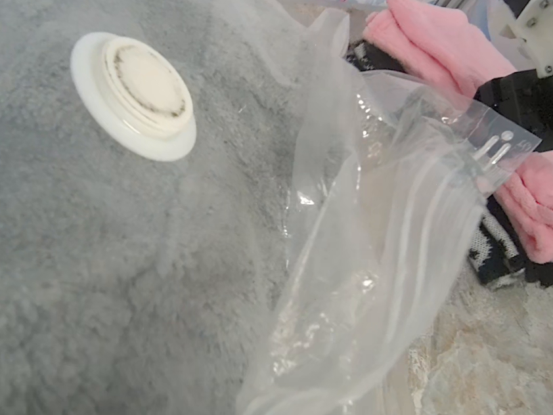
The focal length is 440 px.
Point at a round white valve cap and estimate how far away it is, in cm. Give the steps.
Location: (134, 94)
Edges: (80, 39), (190, 149)
Apparent size = √((190 − 80)² + (149 − 39)²) = 156 px
True size ≈ 6.0 cm
Distance = focal length × true size ÷ apparent size = 440 × 6.0 ÷ 156 = 16.9 cm
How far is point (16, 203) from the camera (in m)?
0.131
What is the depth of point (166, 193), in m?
0.157
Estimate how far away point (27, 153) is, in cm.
14.2
